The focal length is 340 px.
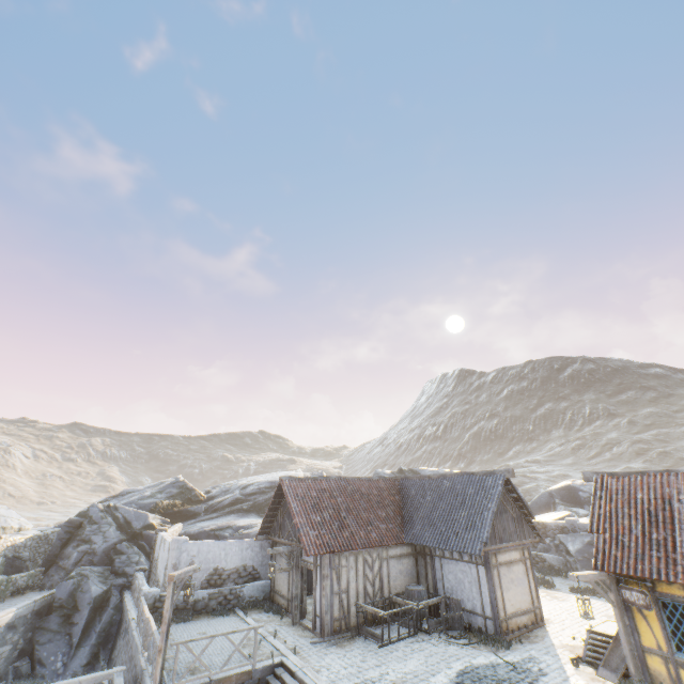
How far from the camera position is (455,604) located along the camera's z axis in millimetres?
14312

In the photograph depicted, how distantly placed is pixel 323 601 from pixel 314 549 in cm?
195

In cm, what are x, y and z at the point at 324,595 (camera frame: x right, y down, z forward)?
(-72, 1036, 1396)

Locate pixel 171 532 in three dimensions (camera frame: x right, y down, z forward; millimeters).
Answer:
(-12033, 13466, 24141)

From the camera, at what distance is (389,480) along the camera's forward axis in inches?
822

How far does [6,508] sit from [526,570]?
129 ft

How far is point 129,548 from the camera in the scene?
22.9m

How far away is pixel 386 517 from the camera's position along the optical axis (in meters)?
17.7

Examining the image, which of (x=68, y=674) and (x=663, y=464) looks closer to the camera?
(x=68, y=674)

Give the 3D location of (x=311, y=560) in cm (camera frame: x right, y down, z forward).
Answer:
(-136, 975, 1525)

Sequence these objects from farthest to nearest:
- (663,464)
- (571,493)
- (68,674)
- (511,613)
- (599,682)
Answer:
(663,464) > (571,493) > (68,674) > (511,613) > (599,682)

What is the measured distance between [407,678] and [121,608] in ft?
60.3

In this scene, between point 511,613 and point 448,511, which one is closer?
point 511,613

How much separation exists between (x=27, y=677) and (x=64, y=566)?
5.53 m

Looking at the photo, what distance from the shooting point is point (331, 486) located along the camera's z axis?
60.2 ft

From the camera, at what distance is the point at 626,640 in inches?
401

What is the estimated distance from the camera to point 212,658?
12086mm

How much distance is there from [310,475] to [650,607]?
3155 cm

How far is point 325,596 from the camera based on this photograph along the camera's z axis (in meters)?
13.9

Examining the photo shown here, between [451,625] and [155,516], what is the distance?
72.3ft

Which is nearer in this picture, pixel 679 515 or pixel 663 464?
pixel 679 515

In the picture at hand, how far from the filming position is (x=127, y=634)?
16484mm

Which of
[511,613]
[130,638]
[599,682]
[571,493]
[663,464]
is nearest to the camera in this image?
[599,682]
